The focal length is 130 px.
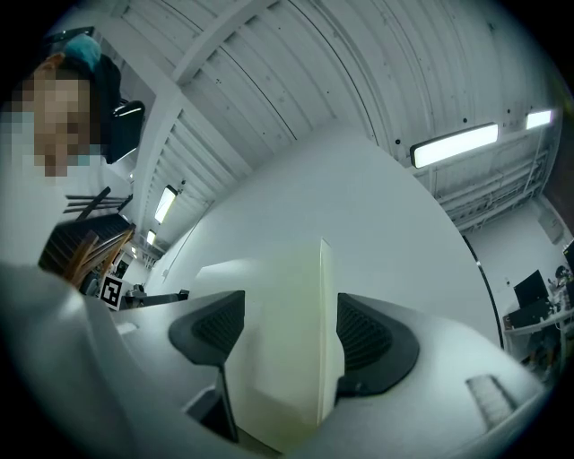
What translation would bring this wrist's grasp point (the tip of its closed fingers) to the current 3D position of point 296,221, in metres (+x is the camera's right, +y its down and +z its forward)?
(0.025, -0.069, 0.262)

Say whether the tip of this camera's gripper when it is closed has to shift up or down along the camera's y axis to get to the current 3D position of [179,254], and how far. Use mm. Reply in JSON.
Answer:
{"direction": "down", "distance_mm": 247}

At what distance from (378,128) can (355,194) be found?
1.300 m

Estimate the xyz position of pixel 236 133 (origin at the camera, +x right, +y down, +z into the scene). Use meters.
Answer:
(-0.567, -1.000, 1.206)

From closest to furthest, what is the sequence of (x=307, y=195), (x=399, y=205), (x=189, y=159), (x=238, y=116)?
(x=399, y=205) → (x=307, y=195) → (x=238, y=116) → (x=189, y=159)

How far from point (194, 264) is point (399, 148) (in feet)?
6.663

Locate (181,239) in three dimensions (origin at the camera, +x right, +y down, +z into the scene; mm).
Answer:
(-1773, 201, 1866)

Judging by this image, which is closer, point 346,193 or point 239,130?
point 346,193

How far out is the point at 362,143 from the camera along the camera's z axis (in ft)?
1.395

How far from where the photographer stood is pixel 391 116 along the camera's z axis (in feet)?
2.848

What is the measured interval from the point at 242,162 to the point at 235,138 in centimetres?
28.8

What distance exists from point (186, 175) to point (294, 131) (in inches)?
66.38

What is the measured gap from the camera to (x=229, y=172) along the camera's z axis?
1.607 m

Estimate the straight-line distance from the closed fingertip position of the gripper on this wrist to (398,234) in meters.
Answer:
0.203

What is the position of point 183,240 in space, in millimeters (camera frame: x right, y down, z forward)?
(-1524, 189, 1640)

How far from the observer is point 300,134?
1176 millimetres

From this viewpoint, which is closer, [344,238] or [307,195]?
[344,238]

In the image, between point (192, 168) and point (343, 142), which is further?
point (192, 168)

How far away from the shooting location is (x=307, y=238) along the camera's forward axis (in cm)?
30.4

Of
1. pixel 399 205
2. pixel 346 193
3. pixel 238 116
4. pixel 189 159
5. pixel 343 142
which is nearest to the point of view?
pixel 399 205

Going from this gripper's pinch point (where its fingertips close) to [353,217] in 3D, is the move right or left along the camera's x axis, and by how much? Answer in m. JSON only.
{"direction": "right", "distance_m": 0.138}

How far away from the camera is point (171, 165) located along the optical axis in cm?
153.7

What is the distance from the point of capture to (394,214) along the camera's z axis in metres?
0.209

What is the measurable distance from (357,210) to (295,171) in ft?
1.451

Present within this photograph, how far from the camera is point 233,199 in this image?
106.6 centimetres

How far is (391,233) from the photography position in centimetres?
19.4

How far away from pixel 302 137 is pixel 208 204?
5.896 feet
